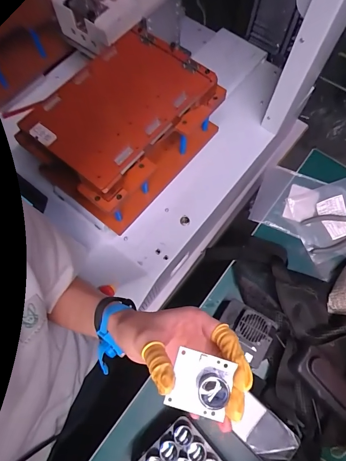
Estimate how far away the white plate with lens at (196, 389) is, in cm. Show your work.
Endpoints: (173, 370), (232, 387)
Actual span ≈ 4.6 cm
Apparent span = √((232 - 173)² + (387 - 370)²) = 61 px
Focal length ≈ 310 px
Distance = focal length × actual span / apparent span = 310 × 4.6 / 61 = 23.4 cm
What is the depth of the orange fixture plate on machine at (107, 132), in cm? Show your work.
Endpoints: (184, 51), (56, 187)
Actual span ≈ 29.9 cm
Apparent span = √((184 - 56)² + (187 - 51)²) = 187 px
Distance = focal length × actual span / apparent span = 310 × 29.9 / 187 = 49.6 cm
